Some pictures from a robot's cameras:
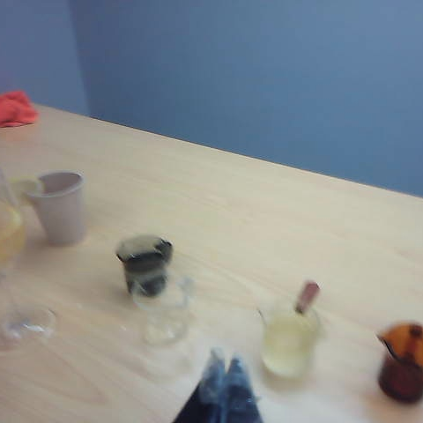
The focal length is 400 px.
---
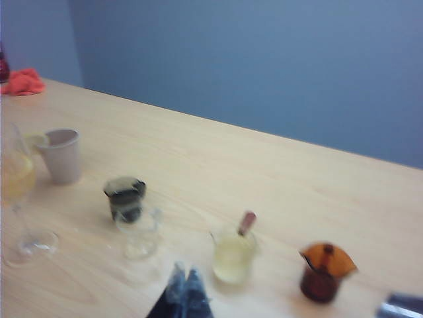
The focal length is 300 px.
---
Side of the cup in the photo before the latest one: left.
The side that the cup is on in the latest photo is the left.
